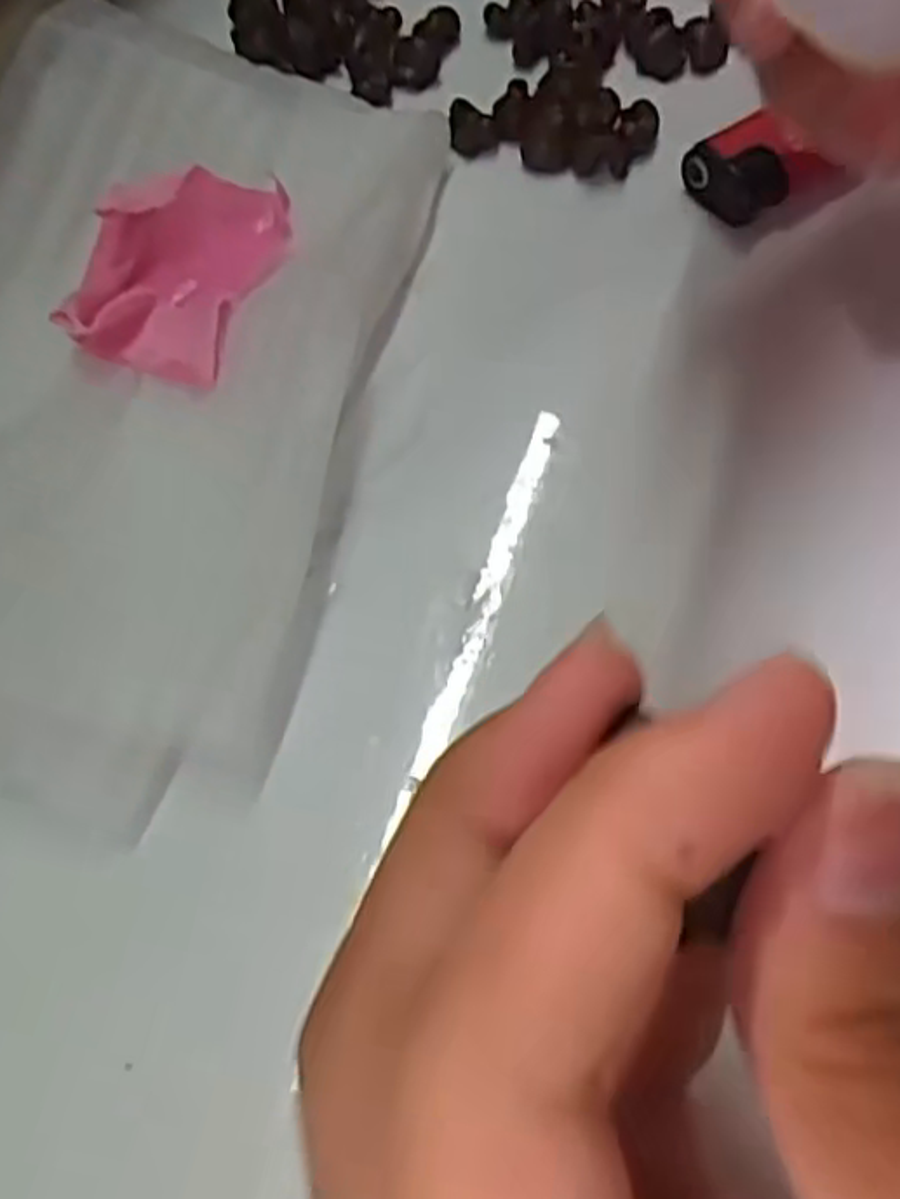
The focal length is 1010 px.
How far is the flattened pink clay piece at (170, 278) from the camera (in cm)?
18.1
